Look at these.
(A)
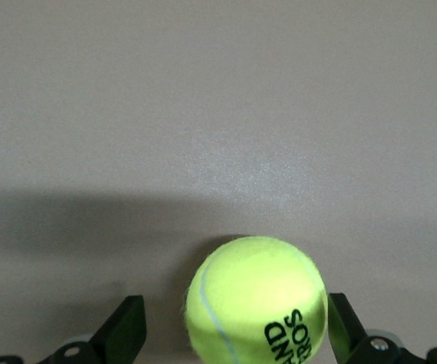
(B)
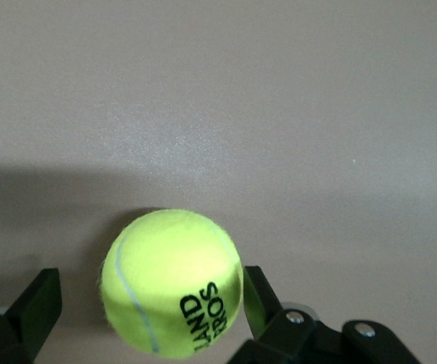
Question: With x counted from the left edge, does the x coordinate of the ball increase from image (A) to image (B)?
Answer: no

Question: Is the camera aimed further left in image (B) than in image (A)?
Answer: no

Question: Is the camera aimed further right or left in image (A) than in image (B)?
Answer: left

